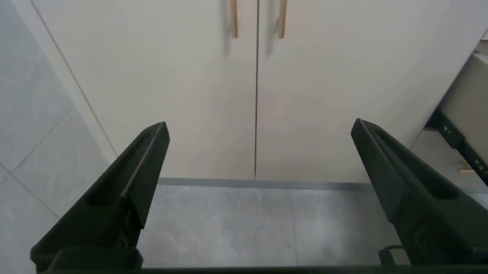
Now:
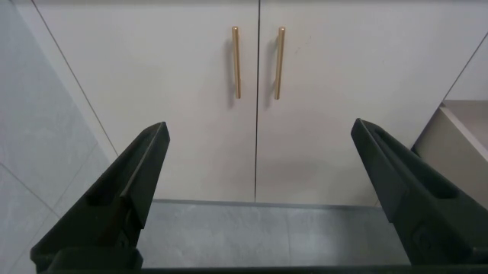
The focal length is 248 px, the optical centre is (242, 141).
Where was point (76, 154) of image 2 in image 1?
[49, 115]
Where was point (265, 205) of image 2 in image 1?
[266, 187]
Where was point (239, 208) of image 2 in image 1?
[238, 189]
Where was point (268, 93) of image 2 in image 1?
[271, 35]
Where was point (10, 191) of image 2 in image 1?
out of view
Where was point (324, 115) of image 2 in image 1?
[336, 64]
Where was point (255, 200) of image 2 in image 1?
[255, 177]
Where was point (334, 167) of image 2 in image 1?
[345, 135]
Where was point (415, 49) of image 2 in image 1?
out of view
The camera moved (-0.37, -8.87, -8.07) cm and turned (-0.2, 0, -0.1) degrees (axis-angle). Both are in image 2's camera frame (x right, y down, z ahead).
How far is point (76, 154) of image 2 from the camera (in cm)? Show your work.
Same point in image 1: (49, 115)
Lens distortion: small
Corrected for the turn = (49, 115) rotated by (0.2, 0, 0.1) degrees = (49, 114)
Parallax in y = 114 - 154 = -40 px
Pixels from centre = 114 - 141 = -27 px
Depth = (focal length × move down - pixels from centre × move ahead) / parallax = (248 × (-8.87) - (-27) × (-8.07)) / (-40) = (-2199.76 - 217.89) / (-40) = -2417.65 / (-40) = 60.4 cm
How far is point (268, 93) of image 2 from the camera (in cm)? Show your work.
Same point in image 1: (271, 35)
Lens distortion: small
Corrected for the turn = (271, 35) rotated by (0.2, 0, 0.1) degrees = (271, 34)
Parallax in y = 34 - 93 = -59 px
Pixels from centre = 34 - 141 = -107 px
Depth = (focal length × move down - pixels from centre × move ahead) / parallax = (248 × (-8.87) - (-107) × (-8.07)) / (-59) = (-2199.76 - 863.49) / (-59) = -3063.25 / (-59) = 51.9 cm
